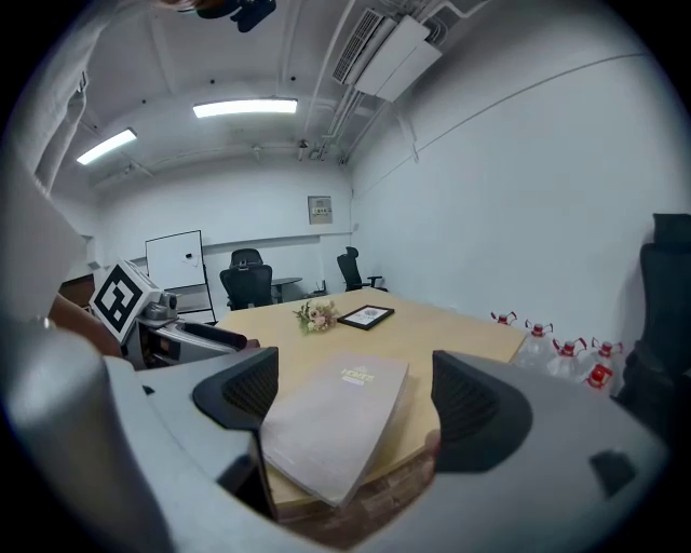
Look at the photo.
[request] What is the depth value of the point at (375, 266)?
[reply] about 2.7 m
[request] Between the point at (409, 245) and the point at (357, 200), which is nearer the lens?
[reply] the point at (409, 245)
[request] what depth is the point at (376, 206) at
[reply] about 2.4 m
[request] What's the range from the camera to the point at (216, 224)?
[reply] about 2.3 m
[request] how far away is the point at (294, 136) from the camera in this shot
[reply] about 2.3 m
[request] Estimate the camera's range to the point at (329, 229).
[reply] about 3.1 m
